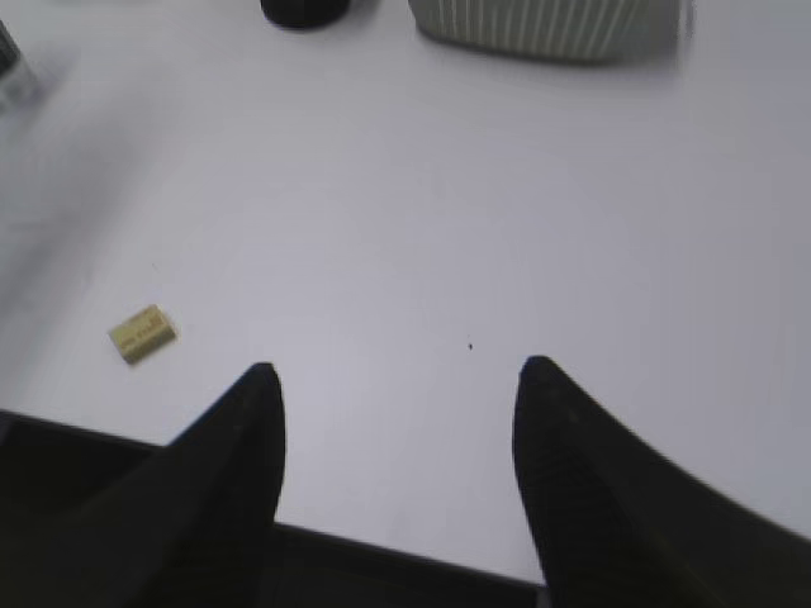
Q: in the gripper's own frame, how should the end effector translate to align with the basket located at (544, 25)? In centimetres, please. Round it. Use signs: + is left and down.
=> [-11, -5]
How far is the basket located at (544, 25) beyond where the jaws currently end, along the gripper axis? In centimetres, please. Round it.
=> 37
